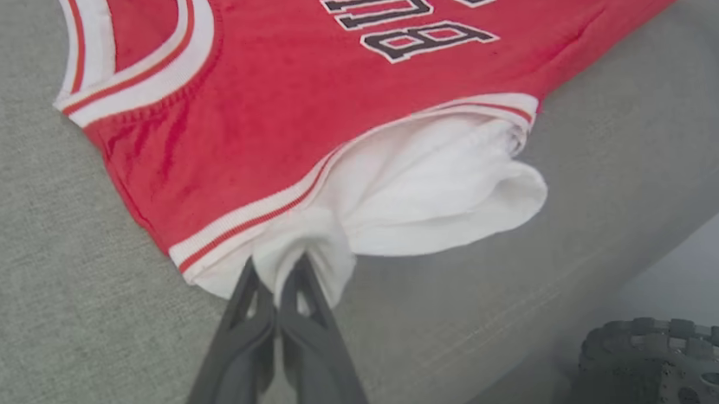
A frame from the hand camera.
- Compute the depth of the spot at x=139, y=99 in camera coordinates. Use cm. A rough figure will do. Tell me briefly.
- 20 cm from the camera.
- I'm wondering how far the spot at x=420, y=189 is from the spot at x=595, y=381. Use cm. A rough figure will do. Tell me briefly.
- Around 44 cm.
- I want the one farther from the camera, the spot at x=420, y=189 or the spot at x=595, y=381. Tell me briefly.
- That would be the spot at x=595, y=381.
- How long would a straight line from the spot at x=134, y=246 to the spot at x=307, y=344 be? Use cm. A rough figure will do. Tell me briefly.
- My estimate is 13 cm.
- At what distance from the camera does the spot at x=134, y=246 appear? Use cm. A rough figure will do. Tell me briefly.
- I'd say 17 cm.
- If I'm looking through this camera, how far away is the spot at x=307, y=344? Use cm. A rough figure will do. Tell me briefly.
- 7 cm.
- By how much does the camera's distance to the spot at x=74, y=202 exceed its distance to the spot at x=32, y=400? Use cm. A rough figure will do. Tell me briefly.
- 3 cm.
